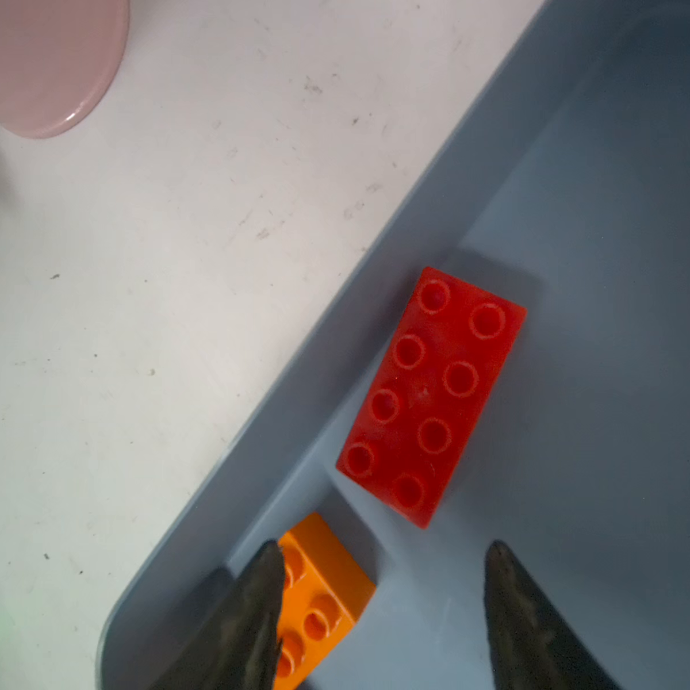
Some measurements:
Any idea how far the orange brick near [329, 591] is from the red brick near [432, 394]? 6.2 centimeters
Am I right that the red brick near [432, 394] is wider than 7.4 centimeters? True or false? false
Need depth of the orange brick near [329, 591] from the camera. 11.5 centimeters
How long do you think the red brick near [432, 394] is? 6.4 centimeters
